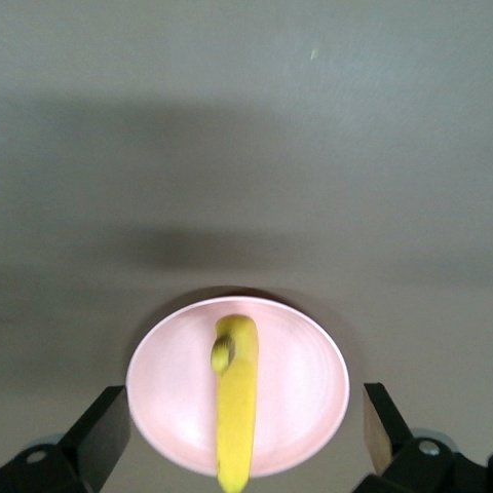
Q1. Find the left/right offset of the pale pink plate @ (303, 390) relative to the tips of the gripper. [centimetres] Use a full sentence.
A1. Lining my fingers up with the pale pink plate @ (303, 390) takes a sideways move of 4.2 cm to the right.

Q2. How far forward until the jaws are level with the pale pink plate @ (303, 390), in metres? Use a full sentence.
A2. In the gripper's forward direction, the gap from the tips to the pale pink plate @ (303, 390) measures 0.199 m.

